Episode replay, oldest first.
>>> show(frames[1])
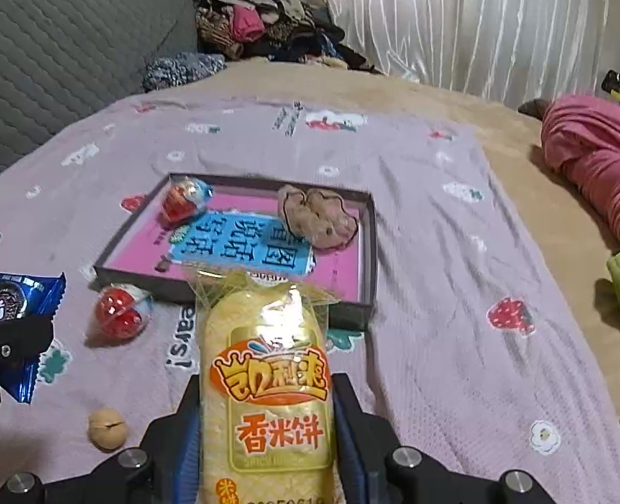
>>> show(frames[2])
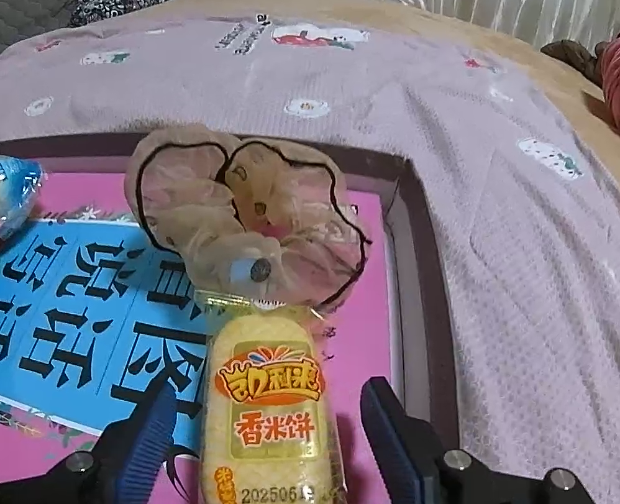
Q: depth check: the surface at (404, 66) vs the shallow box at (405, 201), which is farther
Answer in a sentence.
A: It would be the surface at (404, 66).
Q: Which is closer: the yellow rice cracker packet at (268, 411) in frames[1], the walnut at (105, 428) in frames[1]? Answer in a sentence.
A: That's the yellow rice cracker packet.
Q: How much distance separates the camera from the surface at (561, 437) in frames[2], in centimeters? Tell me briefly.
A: Around 13.0 cm.
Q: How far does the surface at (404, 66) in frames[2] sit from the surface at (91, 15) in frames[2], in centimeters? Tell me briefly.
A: Looks like 88.8 cm.
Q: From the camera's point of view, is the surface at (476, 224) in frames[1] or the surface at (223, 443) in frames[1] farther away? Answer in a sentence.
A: The surface at (476, 224) in frames[1] sits farther back.
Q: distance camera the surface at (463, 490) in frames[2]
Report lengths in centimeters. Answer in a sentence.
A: That's 6.2 cm.
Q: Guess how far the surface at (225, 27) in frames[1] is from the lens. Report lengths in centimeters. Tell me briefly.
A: 160.5 cm, roughly.
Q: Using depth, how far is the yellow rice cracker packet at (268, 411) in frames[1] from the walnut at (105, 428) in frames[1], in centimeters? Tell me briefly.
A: About 21.2 cm apart.
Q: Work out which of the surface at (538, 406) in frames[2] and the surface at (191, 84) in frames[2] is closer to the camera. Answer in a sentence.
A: It's the surface at (538, 406) in frames[2].
